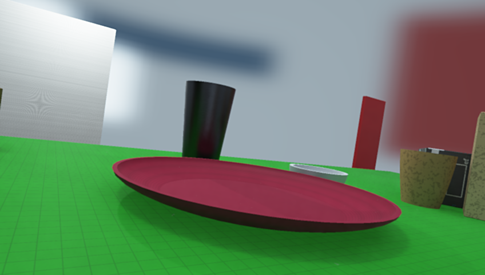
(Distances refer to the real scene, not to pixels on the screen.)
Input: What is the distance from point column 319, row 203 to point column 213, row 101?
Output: ~176 mm
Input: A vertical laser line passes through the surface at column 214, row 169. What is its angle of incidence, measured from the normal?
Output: ~25°
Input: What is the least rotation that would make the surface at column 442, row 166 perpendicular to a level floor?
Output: ~7°
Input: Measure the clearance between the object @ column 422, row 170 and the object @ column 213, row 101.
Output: ~227 mm
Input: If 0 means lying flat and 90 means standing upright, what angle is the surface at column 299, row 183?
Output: ~24°
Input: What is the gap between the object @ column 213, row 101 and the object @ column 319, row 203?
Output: ~17 mm
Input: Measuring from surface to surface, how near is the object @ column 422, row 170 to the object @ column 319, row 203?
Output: ~113 mm
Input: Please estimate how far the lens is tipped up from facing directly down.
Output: ~89°
